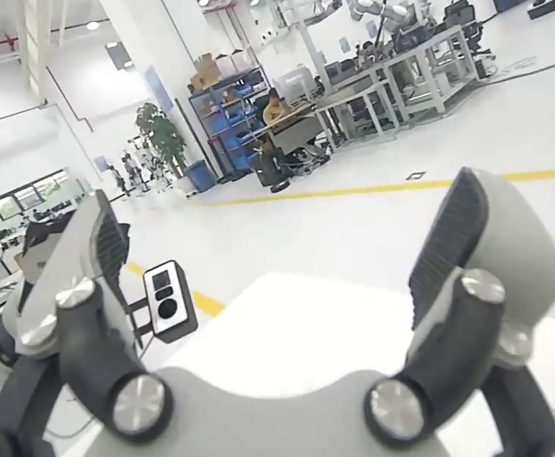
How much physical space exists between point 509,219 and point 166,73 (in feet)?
17.032

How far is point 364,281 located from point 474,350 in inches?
68.55

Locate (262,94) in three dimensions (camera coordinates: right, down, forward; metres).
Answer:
(-0.226, -2.016, 4.747)

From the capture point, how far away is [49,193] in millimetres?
6145

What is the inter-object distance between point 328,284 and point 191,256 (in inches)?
107.13

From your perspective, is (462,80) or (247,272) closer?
(247,272)

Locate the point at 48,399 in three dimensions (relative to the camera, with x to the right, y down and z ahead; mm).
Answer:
(-48, 34, 77)

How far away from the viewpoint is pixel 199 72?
15.095ft

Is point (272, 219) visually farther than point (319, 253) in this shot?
Yes

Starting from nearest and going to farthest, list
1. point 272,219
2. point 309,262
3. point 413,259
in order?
point 413,259 → point 309,262 → point 272,219

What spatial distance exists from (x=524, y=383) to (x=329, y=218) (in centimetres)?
254.9

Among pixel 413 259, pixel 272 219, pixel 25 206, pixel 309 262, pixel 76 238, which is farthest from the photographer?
pixel 25 206

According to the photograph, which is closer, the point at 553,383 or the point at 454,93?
the point at 553,383

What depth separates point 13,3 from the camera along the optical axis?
16.652 feet

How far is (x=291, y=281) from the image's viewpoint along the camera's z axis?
682 millimetres

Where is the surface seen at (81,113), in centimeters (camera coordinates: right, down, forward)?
(-378.4, -222.5, 610.5)

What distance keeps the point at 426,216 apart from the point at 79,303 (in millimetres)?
2126

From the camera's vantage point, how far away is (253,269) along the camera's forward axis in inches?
95.85

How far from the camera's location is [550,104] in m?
2.446

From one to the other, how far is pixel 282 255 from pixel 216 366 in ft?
6.139

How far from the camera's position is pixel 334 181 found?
3.222 meters

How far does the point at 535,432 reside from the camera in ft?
0.237

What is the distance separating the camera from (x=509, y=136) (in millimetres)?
2305
